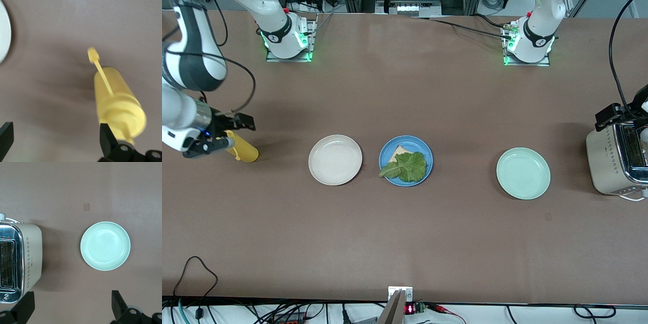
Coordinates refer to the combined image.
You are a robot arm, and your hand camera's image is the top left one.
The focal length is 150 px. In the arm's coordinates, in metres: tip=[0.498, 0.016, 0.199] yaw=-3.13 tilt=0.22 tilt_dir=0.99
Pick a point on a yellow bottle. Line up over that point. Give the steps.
Yellow bottle: pixel (118, 105)
Going straight down, the gripper lands at: (72, 72)
Error right in the picture ≈ 0.071 m
Error up in the picture ≈ 0.010 m (measured parallel to the ground, though from here the point appears below the landing spot)
Picture right, in the arm's axes = (cos(yaw), sin(yaw)) = (cos(-3.13), sin(-3.13)) = (-1.000, -0.012)
Picture up, in the arm's axes = (-sin(yaw), cos(yaw)) = (0.012, -1.000)
Move = error right · picture right + error up · picture up = 0.071 · (-1.000, -0.012) + 0.010 · (0.012, -1.000) = (-0.071, -0.011) m
Goal = tip + move = (0.498, 0.016) + (-0.071, -0.011) = (0.427, 0.005) m
Length of the move = √((-0.071)² + (-0.011)²) = 0.072 m
Lined up before the move (within 0.02 m)? 0.072 ≥ 0.02, so no
